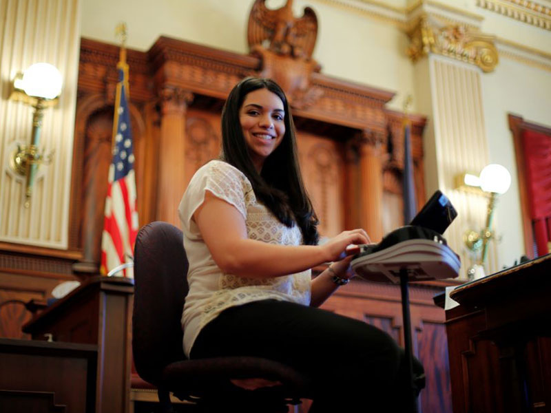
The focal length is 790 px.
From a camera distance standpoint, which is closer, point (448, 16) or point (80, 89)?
point (80, 89)

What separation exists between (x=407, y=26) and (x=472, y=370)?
201 inches

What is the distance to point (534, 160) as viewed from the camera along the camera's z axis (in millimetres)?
7449

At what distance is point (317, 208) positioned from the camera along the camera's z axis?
20.9ft

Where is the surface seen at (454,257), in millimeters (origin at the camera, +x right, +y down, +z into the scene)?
(373, 107, 1655)

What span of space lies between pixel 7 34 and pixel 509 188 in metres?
4.54

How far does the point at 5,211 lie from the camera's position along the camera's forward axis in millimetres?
4871

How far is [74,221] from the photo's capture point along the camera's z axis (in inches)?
213

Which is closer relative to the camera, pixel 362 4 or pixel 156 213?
pixel 156 213

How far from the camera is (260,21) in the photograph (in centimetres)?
629

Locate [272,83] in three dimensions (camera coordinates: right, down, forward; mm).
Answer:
(-8, -315, 2029)

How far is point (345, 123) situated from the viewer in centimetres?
645

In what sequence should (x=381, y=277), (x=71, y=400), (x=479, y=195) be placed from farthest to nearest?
(x=479, y=195) > (x=71, y=400) > (x=381, y=277)

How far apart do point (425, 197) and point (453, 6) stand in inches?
75.8

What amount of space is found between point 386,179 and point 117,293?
4286 millimetres

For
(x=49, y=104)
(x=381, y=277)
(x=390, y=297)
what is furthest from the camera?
(x=49, y=104)

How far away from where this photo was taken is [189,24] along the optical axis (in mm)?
6242

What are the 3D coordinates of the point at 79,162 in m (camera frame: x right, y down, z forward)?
(-1.36, -0.31, 5.51)

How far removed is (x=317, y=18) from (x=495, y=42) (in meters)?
2.24

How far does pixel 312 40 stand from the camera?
252 inches

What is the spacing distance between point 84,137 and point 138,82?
0.61m

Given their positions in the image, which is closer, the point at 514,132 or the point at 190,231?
the point at 190,231

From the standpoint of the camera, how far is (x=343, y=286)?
420 cm
